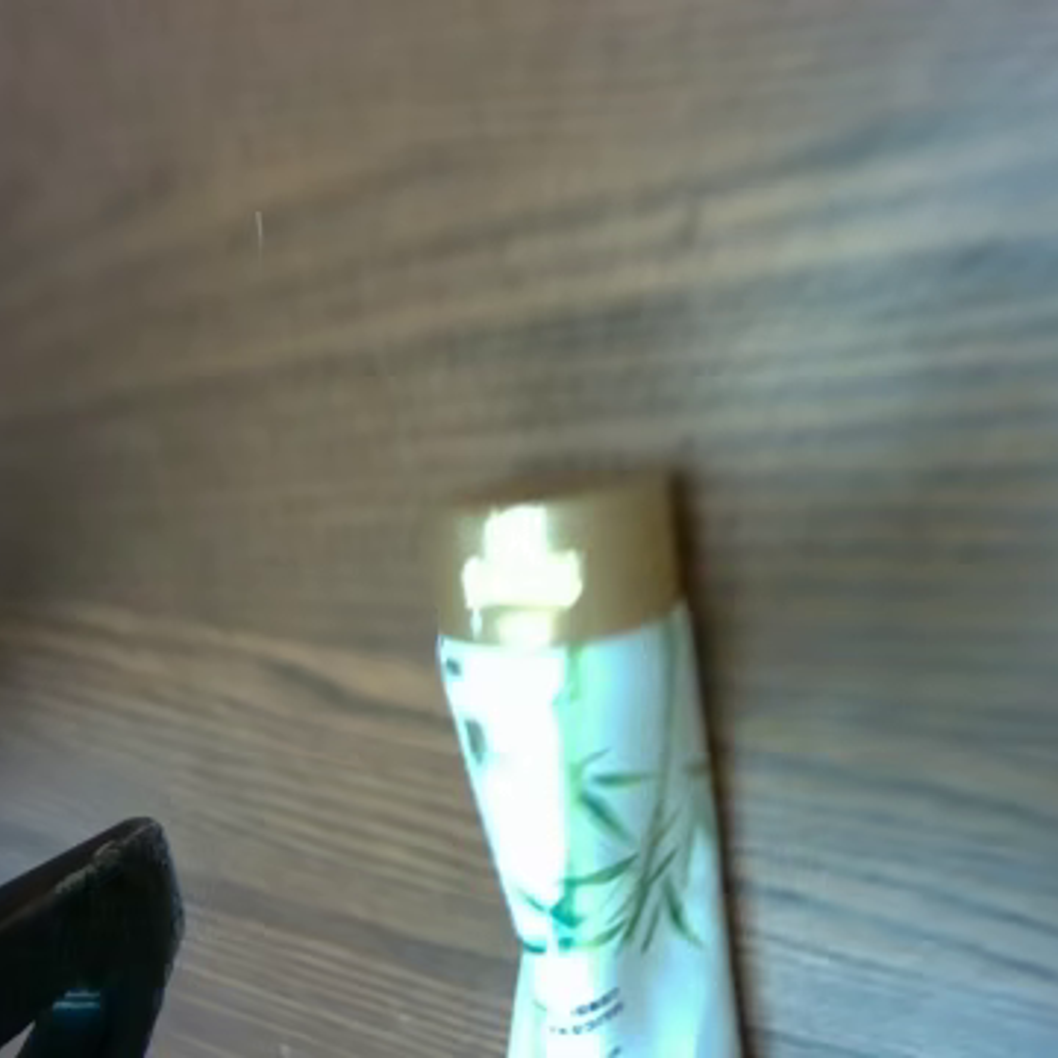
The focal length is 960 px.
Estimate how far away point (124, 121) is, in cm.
24.8
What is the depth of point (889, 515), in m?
0.192
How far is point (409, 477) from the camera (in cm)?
23.0
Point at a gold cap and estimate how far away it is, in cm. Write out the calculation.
Location: (553, 556)
Opposite edges: (437, 577), (674, 551)
Span in pixels = sqrt((674 - 437)**2 + (577 - 551)**2) = 238 px
Physical span ~ 4.5 cm
Distance from the camera = focal length * physical span / span in pixels = 960 * 4.5 / 238 = 18.2 cm
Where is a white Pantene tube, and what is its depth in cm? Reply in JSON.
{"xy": [565, 633], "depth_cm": 17.2}
